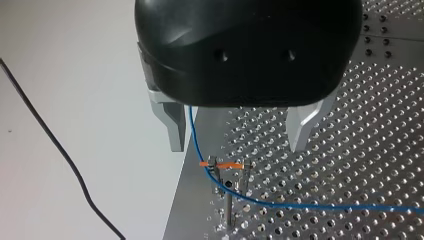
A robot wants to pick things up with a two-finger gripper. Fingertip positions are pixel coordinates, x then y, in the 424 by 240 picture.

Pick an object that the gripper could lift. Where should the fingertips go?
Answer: [[194, 169], [261, 187]]

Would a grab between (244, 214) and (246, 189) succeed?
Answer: No

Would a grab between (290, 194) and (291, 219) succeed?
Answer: Yes

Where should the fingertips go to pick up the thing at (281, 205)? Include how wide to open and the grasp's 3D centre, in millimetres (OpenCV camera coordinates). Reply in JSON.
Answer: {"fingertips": [[282, 194], [282, 217]], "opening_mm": 28, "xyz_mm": [82, 94, 373]}

